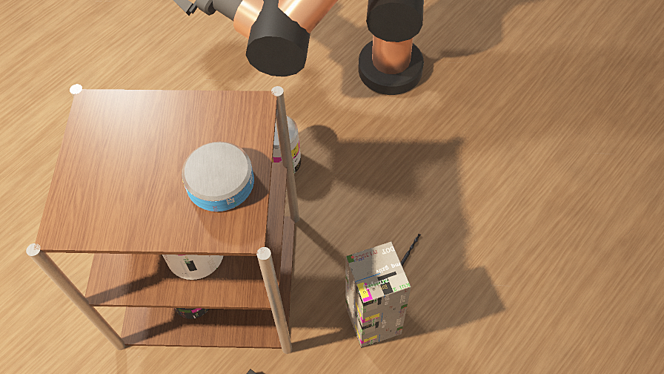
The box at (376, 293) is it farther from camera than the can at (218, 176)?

Yep

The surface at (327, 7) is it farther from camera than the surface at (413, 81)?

Nope

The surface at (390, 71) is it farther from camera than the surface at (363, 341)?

Yep

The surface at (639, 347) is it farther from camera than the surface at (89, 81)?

Nope

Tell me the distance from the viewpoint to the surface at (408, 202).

It's 1283 mm away.

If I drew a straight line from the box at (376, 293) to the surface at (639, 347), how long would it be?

approx 482 mm

